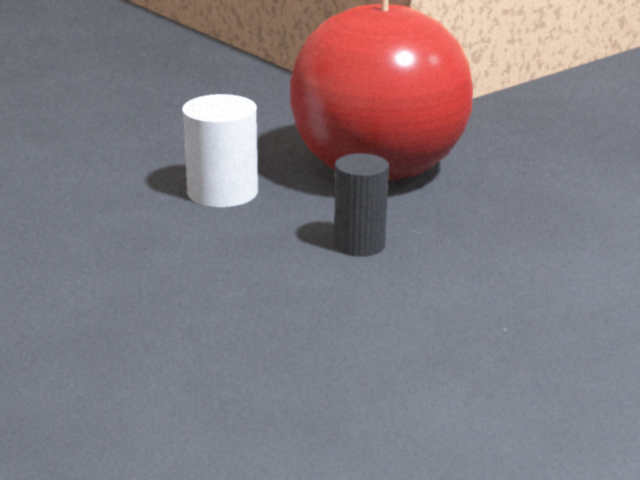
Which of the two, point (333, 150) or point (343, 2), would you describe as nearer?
point (333, 150)

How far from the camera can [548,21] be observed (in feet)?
1.652

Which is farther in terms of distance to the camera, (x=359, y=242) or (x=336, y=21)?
(x=336, y=21)

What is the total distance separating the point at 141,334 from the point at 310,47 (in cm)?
13.2

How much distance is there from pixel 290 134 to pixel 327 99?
75 millimetres

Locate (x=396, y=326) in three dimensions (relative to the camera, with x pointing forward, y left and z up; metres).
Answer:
(0.318, -0.023, -0.026)

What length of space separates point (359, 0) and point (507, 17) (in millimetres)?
71

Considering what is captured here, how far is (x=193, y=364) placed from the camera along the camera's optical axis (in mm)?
299

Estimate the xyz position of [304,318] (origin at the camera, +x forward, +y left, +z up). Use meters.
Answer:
(0.321, 0.005, -0.024)

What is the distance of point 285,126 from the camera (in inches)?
17.97

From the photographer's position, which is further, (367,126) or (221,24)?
(221,24)

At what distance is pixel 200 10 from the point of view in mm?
569

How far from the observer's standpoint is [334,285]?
0.338 meters

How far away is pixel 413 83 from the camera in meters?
0.369

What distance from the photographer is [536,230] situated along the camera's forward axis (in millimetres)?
373

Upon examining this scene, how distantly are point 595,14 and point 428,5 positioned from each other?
120mm

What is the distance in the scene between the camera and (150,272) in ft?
1.130
